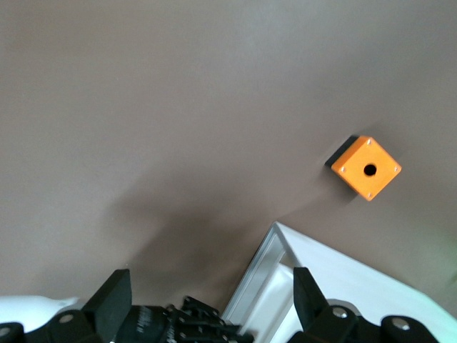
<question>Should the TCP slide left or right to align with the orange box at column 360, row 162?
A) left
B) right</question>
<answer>B</answer>
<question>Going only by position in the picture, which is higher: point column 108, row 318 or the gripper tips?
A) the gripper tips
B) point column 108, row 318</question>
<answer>A</answer>
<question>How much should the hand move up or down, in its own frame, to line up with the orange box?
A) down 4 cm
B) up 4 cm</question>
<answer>B</answer>
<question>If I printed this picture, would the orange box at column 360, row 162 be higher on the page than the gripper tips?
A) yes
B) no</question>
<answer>A</answer>
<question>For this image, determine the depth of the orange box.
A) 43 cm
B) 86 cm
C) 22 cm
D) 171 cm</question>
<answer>A</answer>
